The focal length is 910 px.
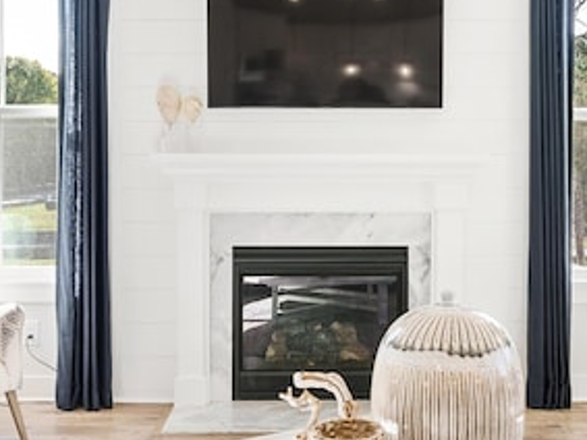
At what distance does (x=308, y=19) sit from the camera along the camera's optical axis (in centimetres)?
475

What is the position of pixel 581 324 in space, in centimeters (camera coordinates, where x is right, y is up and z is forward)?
(153, -55, 474)

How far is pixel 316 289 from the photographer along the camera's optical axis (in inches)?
185

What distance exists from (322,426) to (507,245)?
3.30m

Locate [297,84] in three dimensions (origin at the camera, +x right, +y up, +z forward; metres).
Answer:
(0.02, 0.69, 4.74)

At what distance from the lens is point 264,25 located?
4.76m

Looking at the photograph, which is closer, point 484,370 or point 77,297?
point 484,370

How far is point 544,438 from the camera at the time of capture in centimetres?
399

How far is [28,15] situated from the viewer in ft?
16.3

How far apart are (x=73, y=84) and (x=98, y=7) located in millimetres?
406

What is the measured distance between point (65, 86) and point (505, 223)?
234 cm

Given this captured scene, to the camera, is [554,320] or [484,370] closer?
[484,370]

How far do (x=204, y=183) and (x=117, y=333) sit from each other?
91 cm

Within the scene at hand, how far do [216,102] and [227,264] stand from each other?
83 centimetres

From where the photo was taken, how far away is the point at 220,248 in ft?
15.4

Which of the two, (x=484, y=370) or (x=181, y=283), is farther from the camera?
(x=181, y=283)

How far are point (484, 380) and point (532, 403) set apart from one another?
3.25 metres

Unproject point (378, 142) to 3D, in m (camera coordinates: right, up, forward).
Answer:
(0.44, 0.40, 4.72)

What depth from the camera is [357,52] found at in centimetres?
474

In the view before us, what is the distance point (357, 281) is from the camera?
469 cm

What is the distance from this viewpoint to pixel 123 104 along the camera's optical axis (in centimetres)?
479
